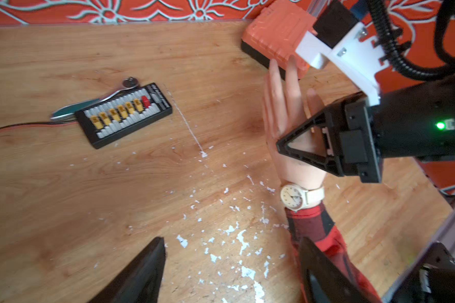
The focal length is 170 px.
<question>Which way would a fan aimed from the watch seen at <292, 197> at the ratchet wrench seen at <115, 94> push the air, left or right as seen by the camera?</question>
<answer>Left</answer>
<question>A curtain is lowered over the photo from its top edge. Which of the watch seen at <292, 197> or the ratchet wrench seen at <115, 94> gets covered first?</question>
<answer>The ratchet wrench</answer>
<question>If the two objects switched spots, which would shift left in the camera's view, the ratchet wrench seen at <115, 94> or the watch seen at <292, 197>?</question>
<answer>The watch</answer>
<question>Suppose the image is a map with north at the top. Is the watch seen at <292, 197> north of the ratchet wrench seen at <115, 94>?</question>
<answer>No</answer>
